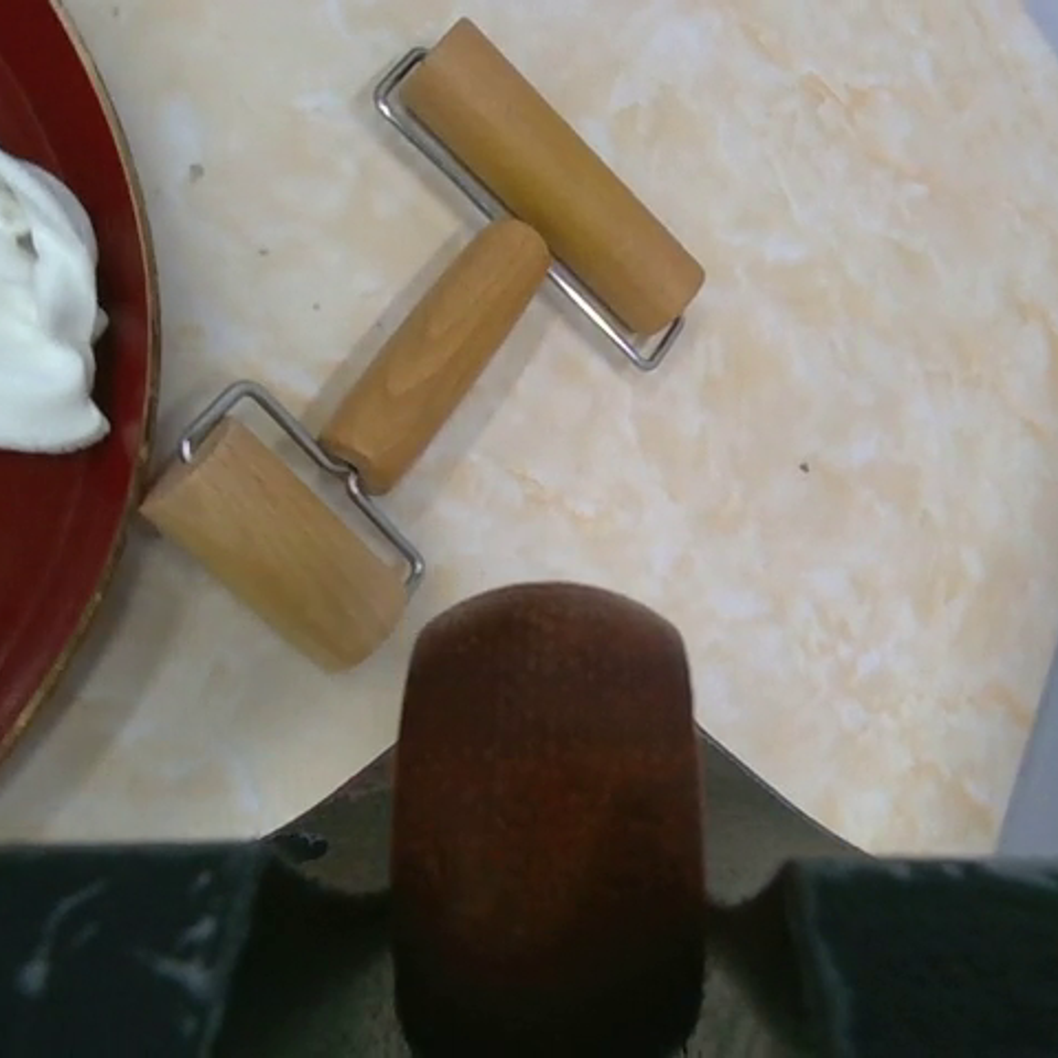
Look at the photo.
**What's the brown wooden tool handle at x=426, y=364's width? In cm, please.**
2.3

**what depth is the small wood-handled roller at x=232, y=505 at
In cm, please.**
21.0

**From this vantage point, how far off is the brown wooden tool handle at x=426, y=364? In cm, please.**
24.9

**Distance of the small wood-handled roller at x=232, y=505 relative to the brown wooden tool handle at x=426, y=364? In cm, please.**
6.5

